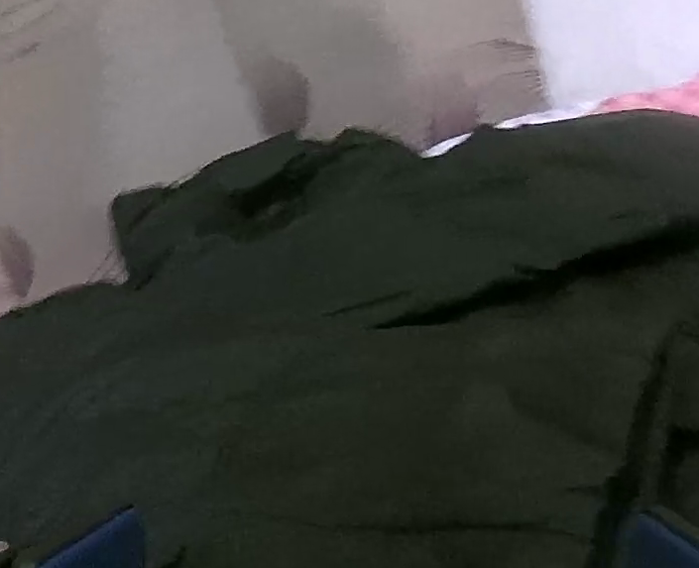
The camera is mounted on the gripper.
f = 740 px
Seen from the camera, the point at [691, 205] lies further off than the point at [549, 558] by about 14.9 cm.
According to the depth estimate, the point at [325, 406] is 24.6 cm from the camera.
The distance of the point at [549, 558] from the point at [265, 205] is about 38.9 cm.
